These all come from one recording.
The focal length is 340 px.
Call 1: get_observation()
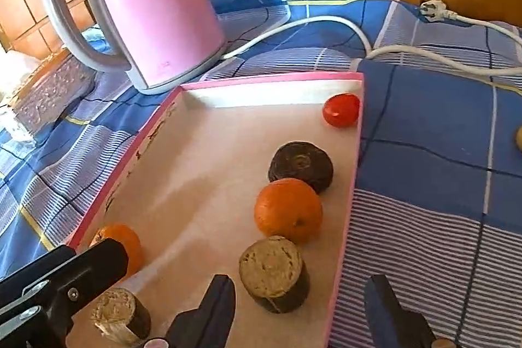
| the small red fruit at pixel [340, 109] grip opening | 2.9 centimetres. |
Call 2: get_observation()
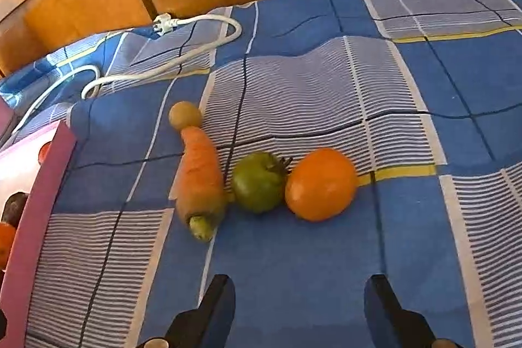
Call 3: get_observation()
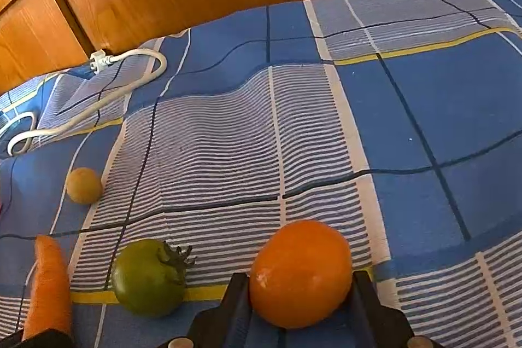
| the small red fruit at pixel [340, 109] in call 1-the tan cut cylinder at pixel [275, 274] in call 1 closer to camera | The tan cut cylinder. |
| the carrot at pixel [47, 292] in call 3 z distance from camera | 12.4 centimetres. |
